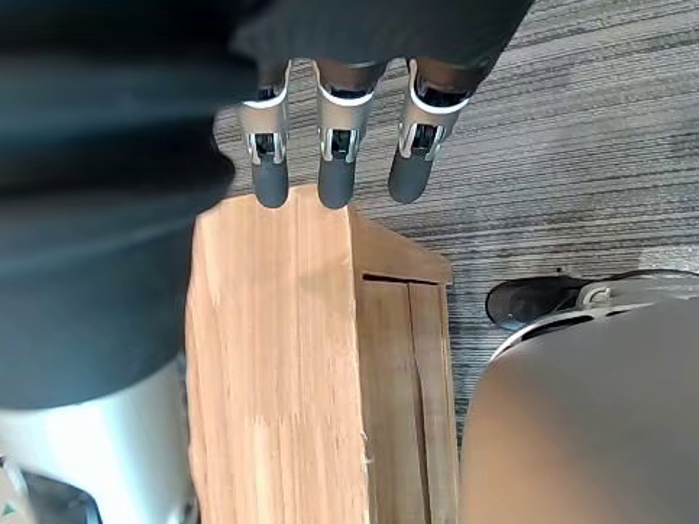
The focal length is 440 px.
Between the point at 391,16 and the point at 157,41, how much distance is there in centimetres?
3.6

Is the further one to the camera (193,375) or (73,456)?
(193,375)

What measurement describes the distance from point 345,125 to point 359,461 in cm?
16.6

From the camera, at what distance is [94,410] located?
0.057m

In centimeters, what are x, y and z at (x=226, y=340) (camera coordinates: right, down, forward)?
(-7.2, 4.6, 24.6)

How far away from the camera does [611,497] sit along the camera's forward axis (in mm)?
118

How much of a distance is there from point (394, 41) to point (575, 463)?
12.9 cm

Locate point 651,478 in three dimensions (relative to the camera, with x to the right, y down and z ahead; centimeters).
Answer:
(7.6, 5.5, 11.5)

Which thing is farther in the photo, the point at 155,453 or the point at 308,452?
the point at 308,452

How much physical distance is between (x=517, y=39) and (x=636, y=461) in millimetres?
650

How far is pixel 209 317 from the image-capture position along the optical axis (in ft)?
0.820

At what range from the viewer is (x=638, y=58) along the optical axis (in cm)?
60.7

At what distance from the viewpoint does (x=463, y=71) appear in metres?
0.110

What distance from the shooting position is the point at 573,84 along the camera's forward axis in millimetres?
624

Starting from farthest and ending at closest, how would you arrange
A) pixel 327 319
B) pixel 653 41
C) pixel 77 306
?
pixel 653 41 → pixel 327 319 → pixel 77 306

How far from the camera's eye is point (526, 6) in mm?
77

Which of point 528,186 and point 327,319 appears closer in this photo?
point 327,319

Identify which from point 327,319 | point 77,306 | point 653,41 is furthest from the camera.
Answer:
point 653,41

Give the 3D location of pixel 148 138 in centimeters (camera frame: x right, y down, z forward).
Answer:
(-2.4, -1.5, 5.0)

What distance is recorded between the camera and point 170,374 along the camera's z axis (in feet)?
0.213

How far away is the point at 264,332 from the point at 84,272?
0.194 m

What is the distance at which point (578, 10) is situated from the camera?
629mm

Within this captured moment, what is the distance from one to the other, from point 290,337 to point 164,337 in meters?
0.176
